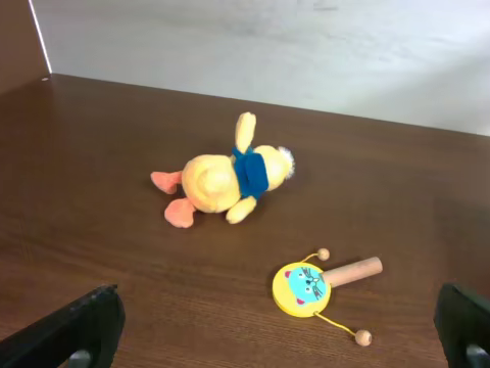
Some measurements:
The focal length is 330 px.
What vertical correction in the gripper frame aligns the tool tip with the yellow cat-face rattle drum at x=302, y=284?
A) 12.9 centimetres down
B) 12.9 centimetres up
A) 12.9 centimetres down

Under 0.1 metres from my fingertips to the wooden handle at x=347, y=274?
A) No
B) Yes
A) No

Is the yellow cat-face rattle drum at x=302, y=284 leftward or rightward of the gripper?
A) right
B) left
A) right

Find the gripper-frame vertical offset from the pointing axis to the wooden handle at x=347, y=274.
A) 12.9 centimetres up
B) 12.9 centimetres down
B) 12.9 centimetres down

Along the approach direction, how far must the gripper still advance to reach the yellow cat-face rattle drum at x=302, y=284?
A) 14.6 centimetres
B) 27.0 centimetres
A) 14.6 centimetres

